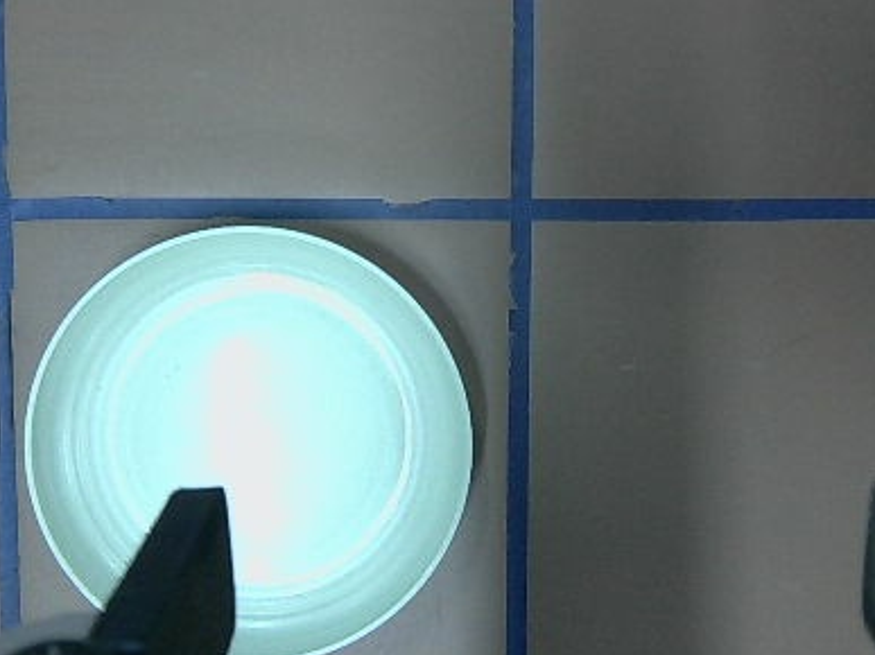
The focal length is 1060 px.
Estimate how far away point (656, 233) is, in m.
0.49
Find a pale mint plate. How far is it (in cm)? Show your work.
Location: (249, 443)
Edges: (45, 346), (454, 534)
Size in the image = √((454 - 45)² + (534 - 346)²) = 450 px
True size ≈ 20.1 cm
Distance = focal length · true size / size in the image = 1060 · 20.1 / 450 = 47.3 cm
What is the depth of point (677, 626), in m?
0.50
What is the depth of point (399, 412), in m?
0.48
